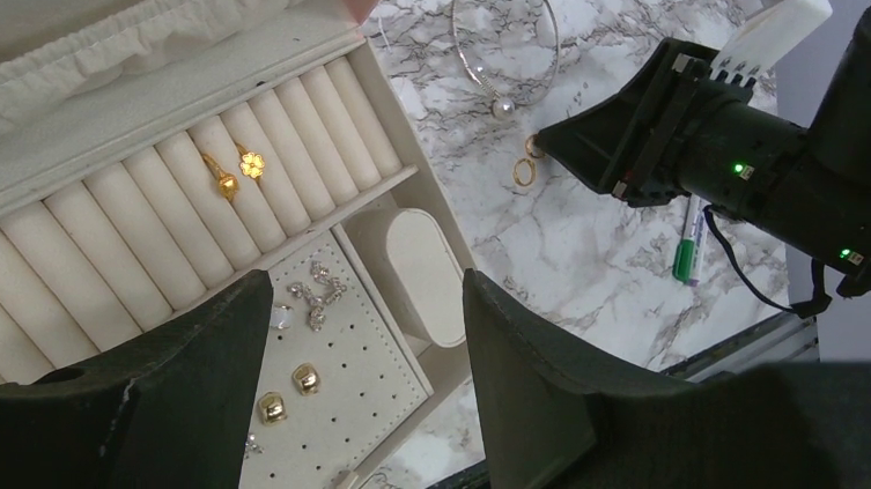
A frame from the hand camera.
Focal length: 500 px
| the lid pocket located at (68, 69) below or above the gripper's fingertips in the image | Above. |
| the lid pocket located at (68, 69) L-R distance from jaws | Left 3.0 inches. |
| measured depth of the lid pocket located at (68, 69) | 5.1 inches. |
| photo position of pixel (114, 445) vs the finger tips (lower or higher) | Lower. |
